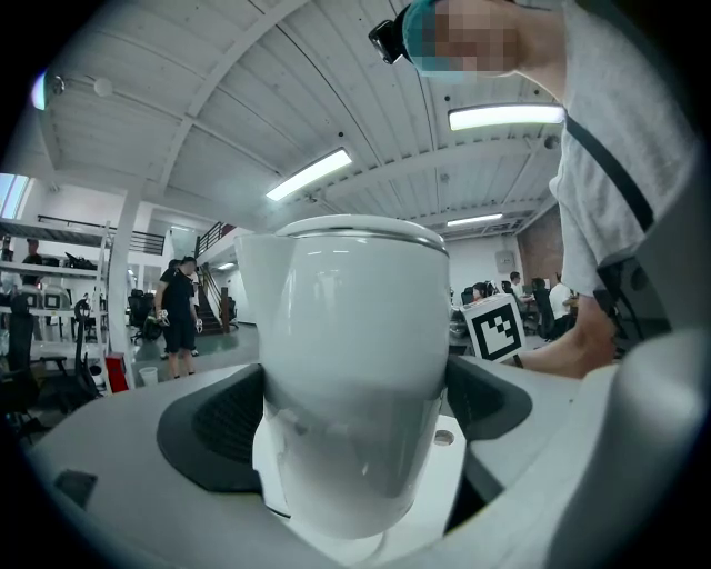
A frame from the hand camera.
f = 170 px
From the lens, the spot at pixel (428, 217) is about 328cm away.
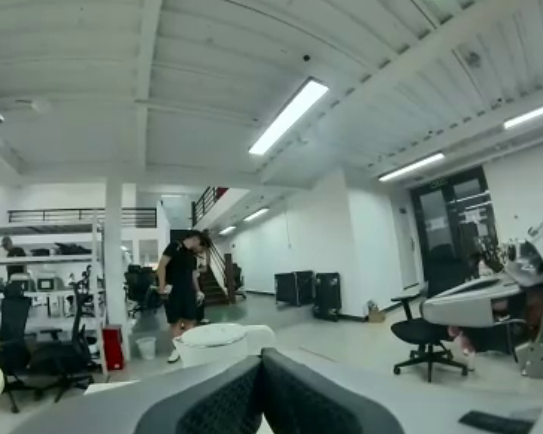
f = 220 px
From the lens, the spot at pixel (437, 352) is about 145cm away.
